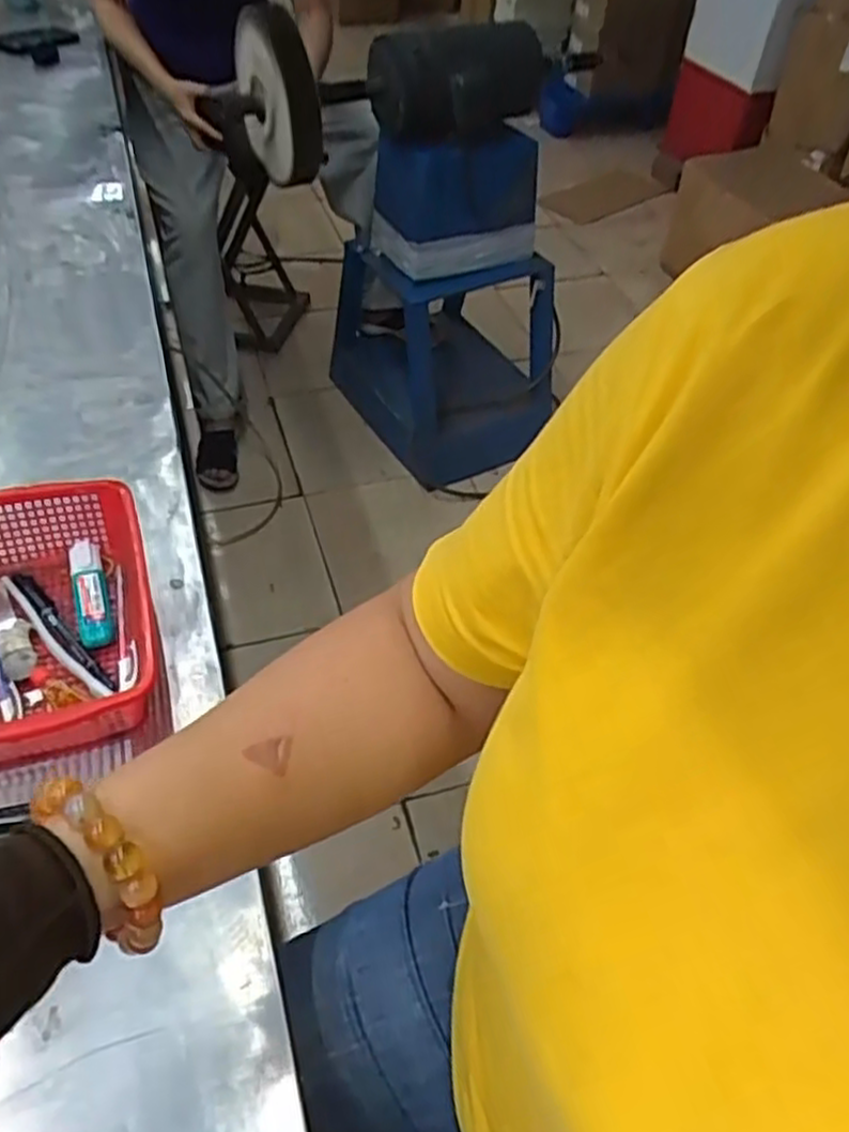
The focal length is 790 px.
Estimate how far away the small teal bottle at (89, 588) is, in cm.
61.5
